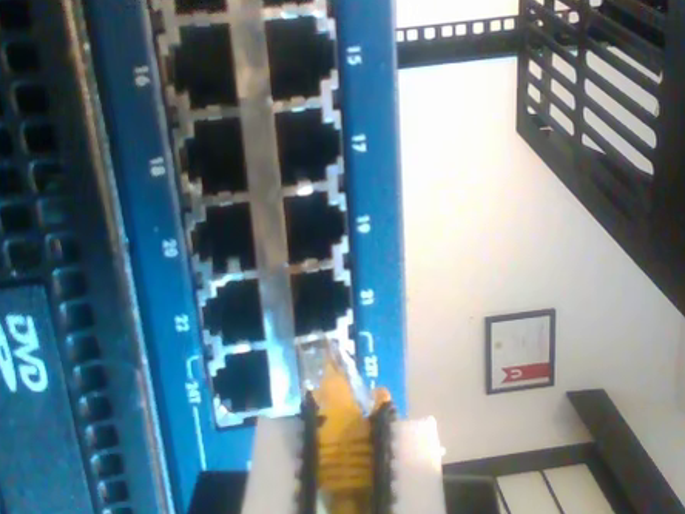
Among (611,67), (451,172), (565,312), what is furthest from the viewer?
(565,312)

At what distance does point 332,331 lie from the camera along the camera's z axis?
6.44 inches

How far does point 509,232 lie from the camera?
260.3 centimetres

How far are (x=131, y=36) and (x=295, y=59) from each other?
2.4 cm

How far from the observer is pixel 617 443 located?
108.46 inches

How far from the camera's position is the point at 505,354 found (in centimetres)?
276.9

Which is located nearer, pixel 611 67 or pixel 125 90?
pixel 125 90

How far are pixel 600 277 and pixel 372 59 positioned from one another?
265.0 cm

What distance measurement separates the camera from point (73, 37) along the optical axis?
0.407 ft

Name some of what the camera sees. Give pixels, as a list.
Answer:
- yellow cable [344, 445]

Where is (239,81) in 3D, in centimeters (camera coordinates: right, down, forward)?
(-1.5, -2.6, 14.0)

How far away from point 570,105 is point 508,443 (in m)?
2.511

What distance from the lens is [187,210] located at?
14.8 cm

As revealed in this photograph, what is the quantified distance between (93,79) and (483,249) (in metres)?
2.526

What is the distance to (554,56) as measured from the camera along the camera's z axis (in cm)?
51.0

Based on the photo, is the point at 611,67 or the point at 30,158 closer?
the point at 30,158

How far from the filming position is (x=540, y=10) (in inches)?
20.64

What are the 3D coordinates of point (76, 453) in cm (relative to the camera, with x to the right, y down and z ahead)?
(-4.2, 3.1, 15.2)
